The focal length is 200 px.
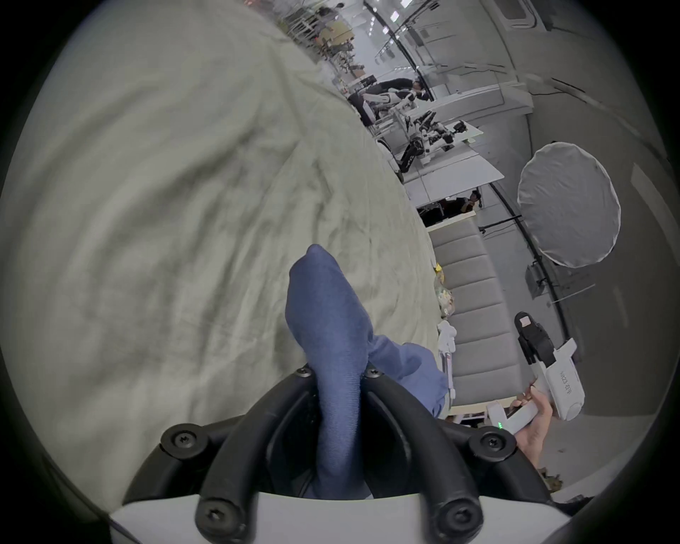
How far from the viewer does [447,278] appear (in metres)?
1.08

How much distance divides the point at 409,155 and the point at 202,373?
306.2 cm

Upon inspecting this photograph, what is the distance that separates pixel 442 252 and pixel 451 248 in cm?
6.5

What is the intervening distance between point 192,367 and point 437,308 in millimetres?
904

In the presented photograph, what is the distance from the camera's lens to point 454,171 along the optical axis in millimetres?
2725

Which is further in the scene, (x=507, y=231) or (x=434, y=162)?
(x=507, y=231)

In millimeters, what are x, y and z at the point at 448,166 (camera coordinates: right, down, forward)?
(1896, -1869, 2908)

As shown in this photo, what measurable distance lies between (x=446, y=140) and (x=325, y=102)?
2465mm

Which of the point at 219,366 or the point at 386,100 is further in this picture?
the point at 386,100

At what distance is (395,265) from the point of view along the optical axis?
445mm

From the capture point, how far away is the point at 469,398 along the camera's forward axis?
2.283 ft

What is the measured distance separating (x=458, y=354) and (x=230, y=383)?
1049 mm

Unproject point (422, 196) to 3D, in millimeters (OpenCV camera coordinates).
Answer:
(1287, -1202, 2847)

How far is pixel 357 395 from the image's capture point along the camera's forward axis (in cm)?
8.3

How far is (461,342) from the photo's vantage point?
86.5 cm

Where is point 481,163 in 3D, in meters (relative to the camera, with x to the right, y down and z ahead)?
(2.279, -1.773, 2.432)

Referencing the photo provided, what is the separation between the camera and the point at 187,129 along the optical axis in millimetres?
103

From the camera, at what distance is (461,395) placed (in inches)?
28.76

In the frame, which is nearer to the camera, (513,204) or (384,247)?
(384,247)

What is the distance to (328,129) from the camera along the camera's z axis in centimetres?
35.4

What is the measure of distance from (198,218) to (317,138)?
0.27 metres

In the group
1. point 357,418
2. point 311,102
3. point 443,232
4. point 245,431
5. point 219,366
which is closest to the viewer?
point 245,431

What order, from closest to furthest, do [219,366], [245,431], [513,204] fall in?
1. [245,431]
2. [219,366]
3. [513,204]
